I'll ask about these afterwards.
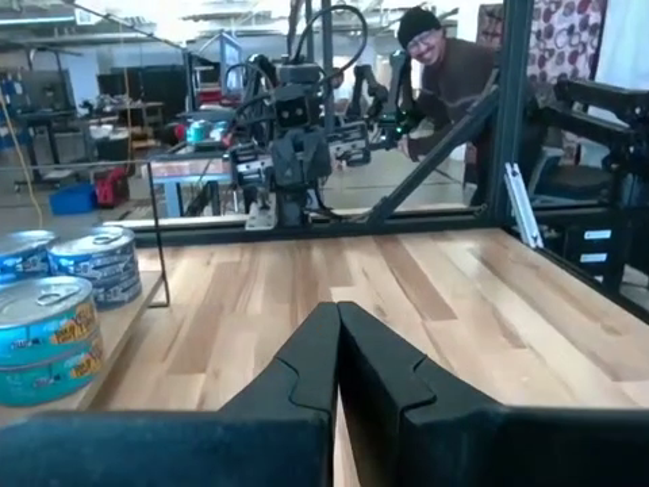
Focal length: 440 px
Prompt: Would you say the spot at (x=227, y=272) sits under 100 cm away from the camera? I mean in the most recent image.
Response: yes

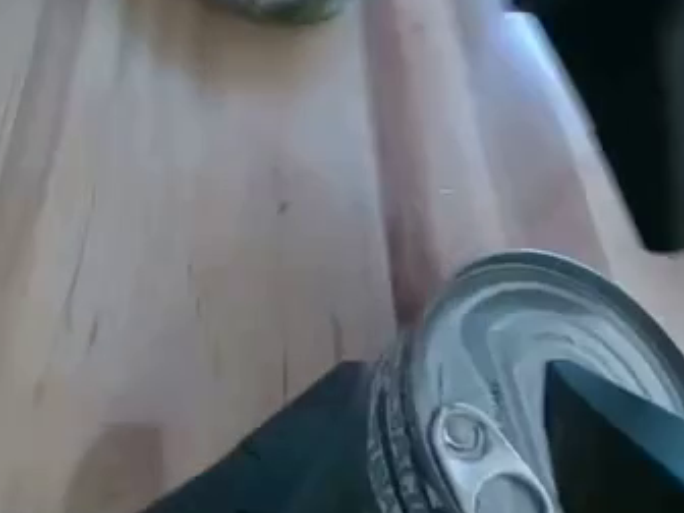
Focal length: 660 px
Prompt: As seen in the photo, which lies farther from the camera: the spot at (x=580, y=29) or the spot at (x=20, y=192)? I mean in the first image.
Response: spot at (x=20, y=192)

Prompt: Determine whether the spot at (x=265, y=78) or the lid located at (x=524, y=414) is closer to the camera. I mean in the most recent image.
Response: lid located at (x=524, y=414)

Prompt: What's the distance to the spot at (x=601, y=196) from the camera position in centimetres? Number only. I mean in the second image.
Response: 24.7

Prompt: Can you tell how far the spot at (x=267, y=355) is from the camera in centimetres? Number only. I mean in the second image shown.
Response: 15.7

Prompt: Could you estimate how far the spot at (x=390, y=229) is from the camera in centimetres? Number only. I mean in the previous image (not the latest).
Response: 77.1

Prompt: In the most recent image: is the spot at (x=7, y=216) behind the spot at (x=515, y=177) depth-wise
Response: no

